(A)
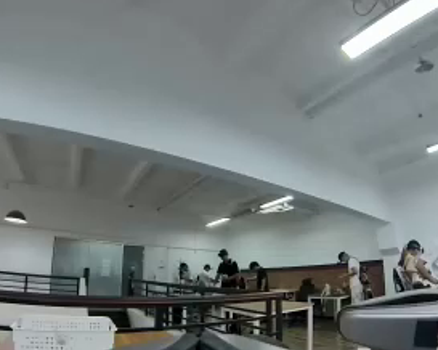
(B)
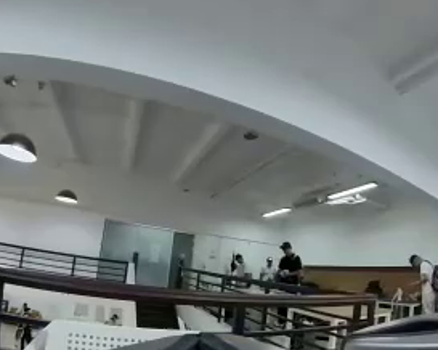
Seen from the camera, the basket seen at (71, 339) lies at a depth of 0.38 meters.
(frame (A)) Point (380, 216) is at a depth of 4.12 meters.
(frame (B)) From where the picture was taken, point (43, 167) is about 5.66 meters away.
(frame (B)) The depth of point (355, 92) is 2.33 meters.
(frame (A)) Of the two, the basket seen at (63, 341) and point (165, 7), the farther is point (165, 7).
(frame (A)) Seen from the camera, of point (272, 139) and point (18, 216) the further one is point (18, 216).
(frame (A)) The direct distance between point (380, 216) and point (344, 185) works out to 1.36 meters.
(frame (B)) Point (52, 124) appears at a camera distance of 4.33 meters.
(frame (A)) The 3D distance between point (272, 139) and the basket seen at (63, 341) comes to 2.78 meters.
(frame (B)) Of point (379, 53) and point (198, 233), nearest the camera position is point (379, 53).
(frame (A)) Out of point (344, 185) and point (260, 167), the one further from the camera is point (344, 185).
